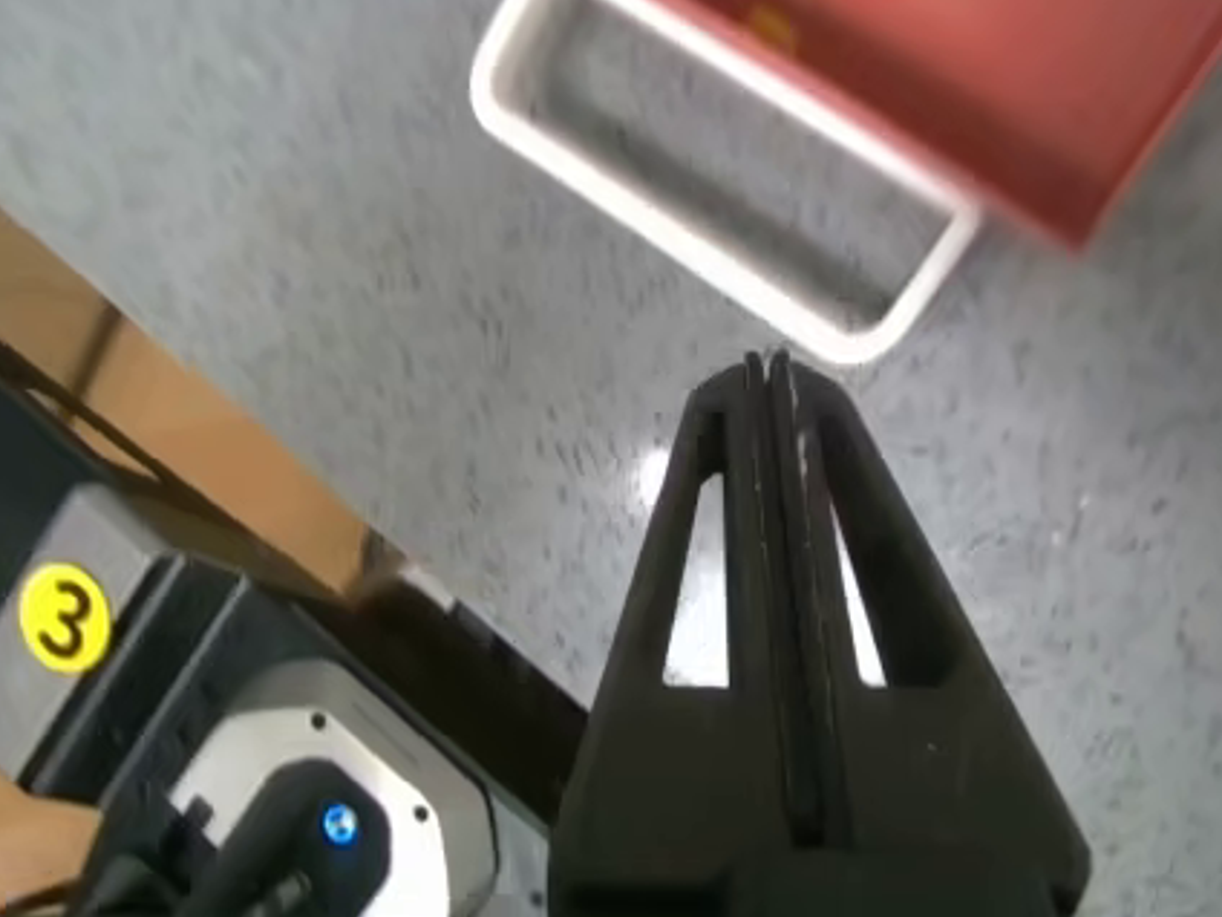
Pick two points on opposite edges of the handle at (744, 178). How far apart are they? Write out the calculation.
Actual size ~ 15.1 cm
Opposite edges: (493, 16), (929, 298)
Size in pixels = sqrt((929 - 493)**2 + (298 - 16)**2) = 519 px
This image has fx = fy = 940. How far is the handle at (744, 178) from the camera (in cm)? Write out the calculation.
Distance = focal length * actual size / size in pixels = 940 * 15.1 / 519 = 27.3 cm
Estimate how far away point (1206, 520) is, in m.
0.27
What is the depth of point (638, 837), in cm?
6.5
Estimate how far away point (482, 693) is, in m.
0.44
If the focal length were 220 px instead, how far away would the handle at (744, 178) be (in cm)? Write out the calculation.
Distance = focal length * actual size / size in pixels = 220 * 15.1 / 519 = 6.4 cm
